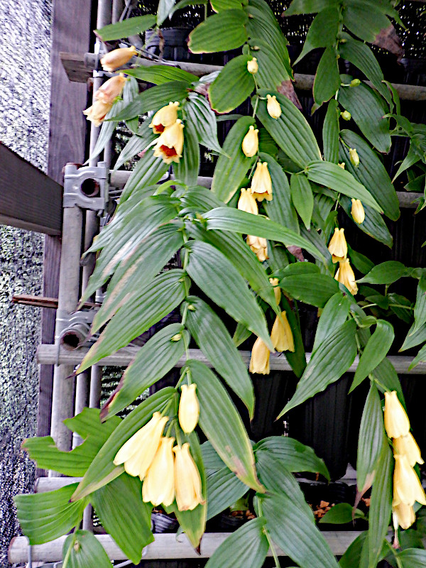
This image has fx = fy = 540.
Operator: From end to end, how long is the flower bud near (188, 408), in cm? Answer in a sentence.
Robot: It measures roughly 3.5 cm.
Operator: Distance of the cluster of yellow flowers near (166, 459) from the lens, in cm? Tell me briefly.
Robot: Depth: 38.0 cm.
Operator: the flower bud near (188, 408) how wide
Answer in cm. Tell me briefly.
Robot: 1.4 cm, roughly.
Operator: Planning a pinch grasp: is the drooping yellow flower near (160, 476) narrower than the 3 cm finger gap? Yes or no?
Robot: Yes.
Operator: What's the overall length of the green leaf near (224, 424), in cm? Answer in a sentence.
Robot: It's 10.4 cm long.
Operator: What is the true length of the cluster of yellow flowers near (166, 459), not its size in pixels, in cm? Tell me briefly.
Robot: Approximately 8.5 cm.
Operator: Teleop here, how wide is the cluster of yellow flowers near (166, 459) so I can set the jaws, in cm? Tell me briefly.
Robot: 5.4 cm or so.
Operator: In the real world, how long is the drooping yellow flower near (160, 476), in cm? Tell me briefly.
Robot: close to 4.8 cm
